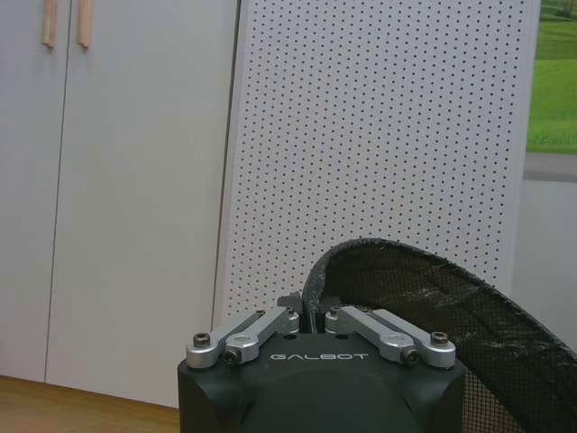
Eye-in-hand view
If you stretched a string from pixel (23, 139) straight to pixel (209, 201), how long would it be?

It comes to 464 millimetres.

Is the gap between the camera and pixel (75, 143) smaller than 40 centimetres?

No.

